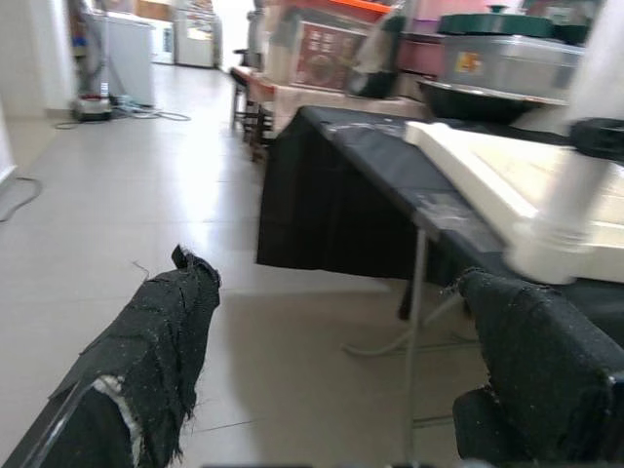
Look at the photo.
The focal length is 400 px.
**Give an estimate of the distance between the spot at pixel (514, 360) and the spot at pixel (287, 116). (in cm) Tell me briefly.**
About 132.6 cm apart.

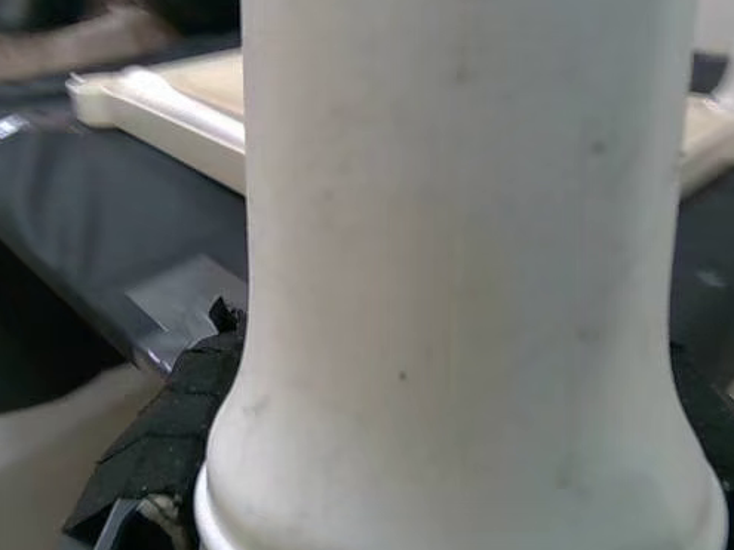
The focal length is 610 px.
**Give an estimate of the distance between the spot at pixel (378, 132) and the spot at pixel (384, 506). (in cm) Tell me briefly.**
About 3.5 cm apart.

